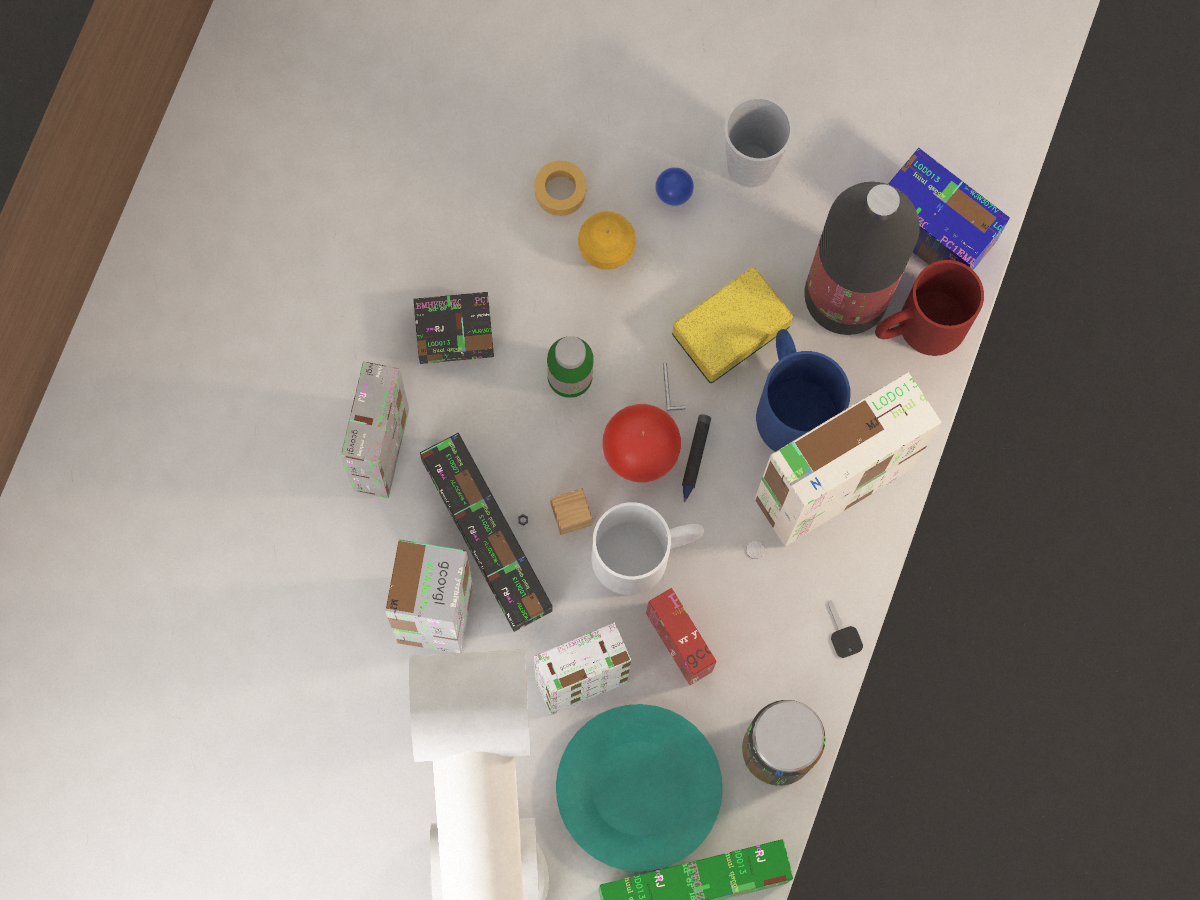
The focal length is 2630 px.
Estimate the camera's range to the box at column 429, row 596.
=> 2.44 metres
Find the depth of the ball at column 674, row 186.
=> 2.70 metres
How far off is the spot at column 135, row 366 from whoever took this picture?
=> 2.68 metres
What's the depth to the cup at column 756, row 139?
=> 2.73 metres
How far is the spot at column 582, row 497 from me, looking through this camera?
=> 2.63 metres
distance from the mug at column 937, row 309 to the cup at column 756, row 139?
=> 0.26 metres
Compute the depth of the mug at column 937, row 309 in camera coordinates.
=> 2.71 metres
